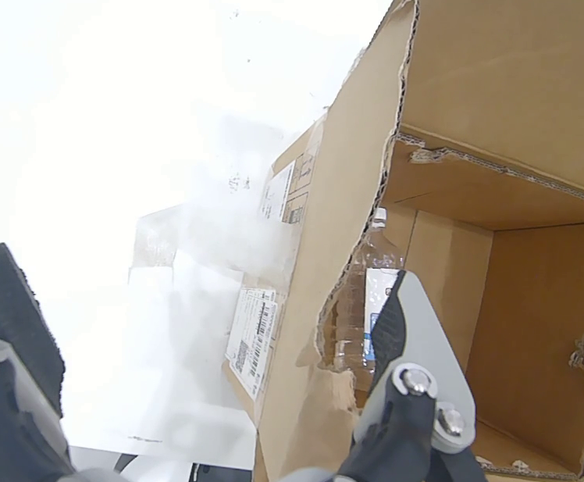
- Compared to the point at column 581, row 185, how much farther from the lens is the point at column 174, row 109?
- ~7.2 cm
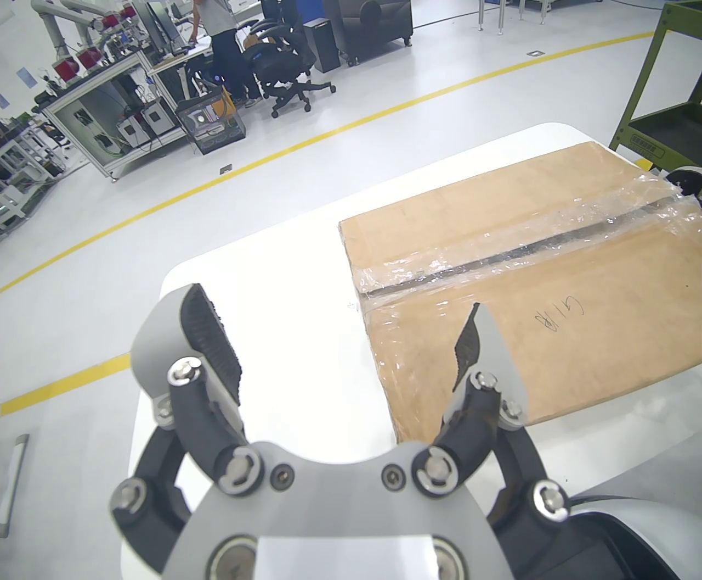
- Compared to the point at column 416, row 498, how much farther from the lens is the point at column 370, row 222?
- ~23.6 cm
